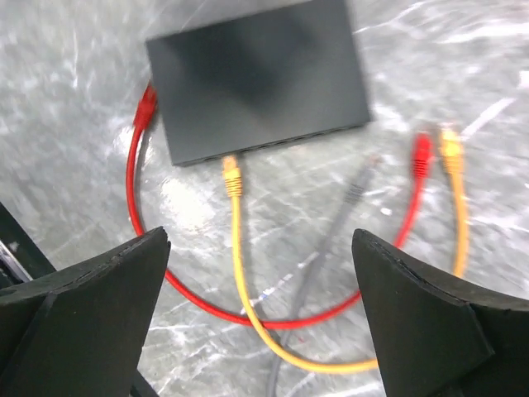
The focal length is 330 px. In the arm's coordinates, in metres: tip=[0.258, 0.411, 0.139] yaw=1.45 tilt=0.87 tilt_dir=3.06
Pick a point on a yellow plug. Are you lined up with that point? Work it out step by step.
Yellow plug: at (232, 175)
Going straight down, the gripper lands at: (272, 218)
Offset right in the picture ~ -0.031 m
Offset up in the picture ~ 0.034 m
Picture right, in the arm's axes = (cos(yaw), sin(yaw)) = (cos(1.45), sin(1.45)) = (0.121, 0.993)
Picture up, in the arm's axes = (-sin(yaw), cos(yaw)) = (-0.993, 0.121)
Move = offset right * picture right + offset up * picture up = -0.031 * (0.121, 0.993) + 0.034 * (-0.993, 0.121) = (-0.038, -0.027) m
Target = tip + move = (0.258, 0.411) + (-0.038, -0.027) = (0.220, 0.384) m
Length of the move = sqrt((-0.038)**2 + (-0.027)**2) = 0.047 m
Lined up (within 0.02 m)? 0.047 >= 0.02, so no
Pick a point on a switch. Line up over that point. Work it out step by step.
Switch: at (256, 74)
Going straight down, the gripper lands at: (272, 218)
Offset right in the picture ~ -0.011 m
Offset up in the picture ~ 0.109 m
Picture right, in the arm's axes = (cos(yaw), sin(yaw)) = (cos(1.45), sin(1.45)) = (0.121, 0.993)
Picture up, in the arm's axes = (-sin(yaw), cos(yaw)) = (-0.993, 0.121)
Move = offset right * picture right + offset up * picture up = -0.011 * (0.121, 0.993) + 0.109 * (-0.993, 0.121) = (-0.110, 0.002) m
Target = tip + move = (0.258, 0.411) + (-0.110, 0.002) = (0.148, 0.413) m
Length of the move = sqrt((-0.110)**2 + 0.002**2) = 0.110 m
Lined up to begin with (within 0.02 m)? 0.110 >= 0.02, so no
